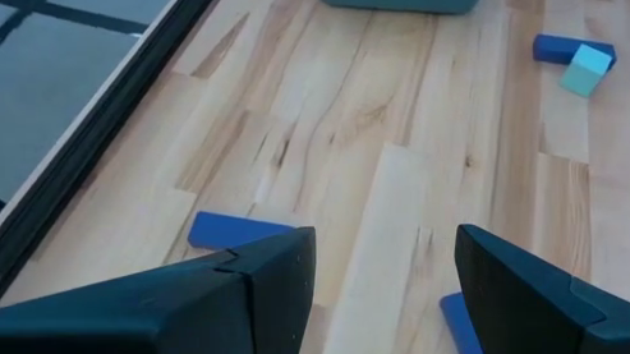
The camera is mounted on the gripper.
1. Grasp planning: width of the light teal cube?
3.1cm
